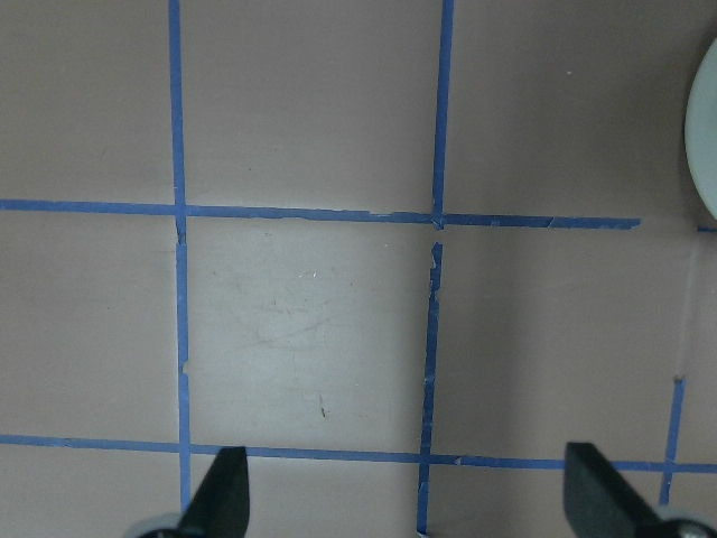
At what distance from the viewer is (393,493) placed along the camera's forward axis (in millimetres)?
528

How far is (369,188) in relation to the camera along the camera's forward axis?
478 millimetres

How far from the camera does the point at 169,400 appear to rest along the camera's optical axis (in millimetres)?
519

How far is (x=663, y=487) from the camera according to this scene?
0.518 meters

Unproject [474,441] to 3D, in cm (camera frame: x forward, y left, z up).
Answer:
(51.6, -11.2, -16.9)

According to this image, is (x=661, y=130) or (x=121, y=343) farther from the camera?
(x=121, y=343)

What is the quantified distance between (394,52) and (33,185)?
35.7 centimetres

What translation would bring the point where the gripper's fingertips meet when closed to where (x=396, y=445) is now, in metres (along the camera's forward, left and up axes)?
(0.359, -0.022, -0.117)

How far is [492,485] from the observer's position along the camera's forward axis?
0.523 meters

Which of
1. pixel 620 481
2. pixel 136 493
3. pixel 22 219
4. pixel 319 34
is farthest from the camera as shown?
pixel 136 493

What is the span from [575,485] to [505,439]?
0.402 m

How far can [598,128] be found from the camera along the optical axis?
462 millimetres

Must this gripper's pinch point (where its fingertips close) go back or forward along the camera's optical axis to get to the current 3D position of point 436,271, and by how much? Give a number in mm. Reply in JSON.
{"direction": "forward", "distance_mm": 328}

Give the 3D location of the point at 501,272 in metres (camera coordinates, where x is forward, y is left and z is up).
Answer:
(0.487, -0.131, -0.002)

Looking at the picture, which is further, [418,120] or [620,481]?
[418,120]

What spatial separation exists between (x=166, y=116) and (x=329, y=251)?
193 millimetres

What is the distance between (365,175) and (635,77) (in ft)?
0.824

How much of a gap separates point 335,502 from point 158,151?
38.5 cm

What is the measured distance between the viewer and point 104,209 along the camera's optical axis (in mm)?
488

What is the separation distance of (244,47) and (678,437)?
0.552 m

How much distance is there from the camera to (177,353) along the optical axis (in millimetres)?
510

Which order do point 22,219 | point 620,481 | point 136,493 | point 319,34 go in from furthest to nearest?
point 136,493 → point 22,219 → point 319,34 → point 620,481

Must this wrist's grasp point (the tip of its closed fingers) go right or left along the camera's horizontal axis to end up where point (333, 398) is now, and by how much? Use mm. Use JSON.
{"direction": "left", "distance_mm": 40}

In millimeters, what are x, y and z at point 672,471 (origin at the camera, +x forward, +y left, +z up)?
(515, -309, -199)

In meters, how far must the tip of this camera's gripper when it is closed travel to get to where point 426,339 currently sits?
0.343

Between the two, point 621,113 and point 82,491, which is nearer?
point 621,113

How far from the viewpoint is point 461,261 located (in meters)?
0.486
